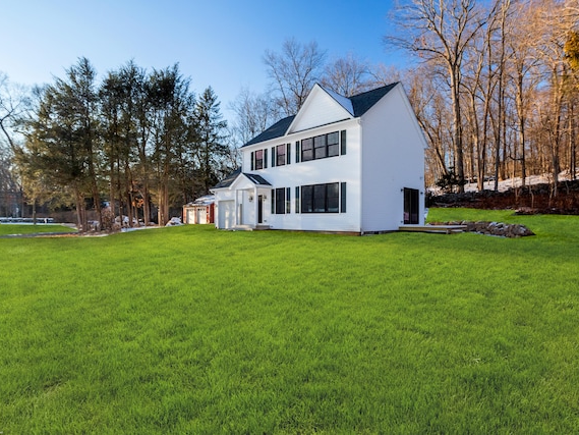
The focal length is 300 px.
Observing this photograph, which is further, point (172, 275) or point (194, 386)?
point (172, 275)

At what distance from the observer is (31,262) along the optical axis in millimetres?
8228

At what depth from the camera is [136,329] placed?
3.58 meters

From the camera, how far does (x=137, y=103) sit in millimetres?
24166

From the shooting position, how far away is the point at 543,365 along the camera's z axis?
8.24 ft

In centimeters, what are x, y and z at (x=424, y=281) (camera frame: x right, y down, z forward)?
(236, 112, 512)

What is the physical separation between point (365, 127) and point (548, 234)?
7817mm

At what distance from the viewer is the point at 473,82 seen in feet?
91.1

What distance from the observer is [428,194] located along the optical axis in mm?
24395

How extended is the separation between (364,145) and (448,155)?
32144 millimetres

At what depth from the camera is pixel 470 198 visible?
904 inches

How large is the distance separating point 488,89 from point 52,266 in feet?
104

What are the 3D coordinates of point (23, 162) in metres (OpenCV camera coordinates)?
(-17.65, -3.66, 21.02)

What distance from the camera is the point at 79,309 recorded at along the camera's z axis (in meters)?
4.34

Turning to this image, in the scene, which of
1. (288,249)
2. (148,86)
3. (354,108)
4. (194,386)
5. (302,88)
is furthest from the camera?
(302,88)

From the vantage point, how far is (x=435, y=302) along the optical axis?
164 inches

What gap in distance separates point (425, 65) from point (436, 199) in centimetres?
1249

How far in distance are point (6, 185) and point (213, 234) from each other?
42152 mm

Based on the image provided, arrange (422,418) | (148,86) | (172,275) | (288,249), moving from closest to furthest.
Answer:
1. (422,418)
2. (172,275)
3. (288,249)
4. (148,86)

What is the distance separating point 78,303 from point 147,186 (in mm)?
22286

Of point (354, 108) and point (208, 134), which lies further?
point (208, 134)

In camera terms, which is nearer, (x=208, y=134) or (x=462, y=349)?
(x=462, y=349)

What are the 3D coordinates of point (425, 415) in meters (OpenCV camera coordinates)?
(0.92, 1.33, 1.98)
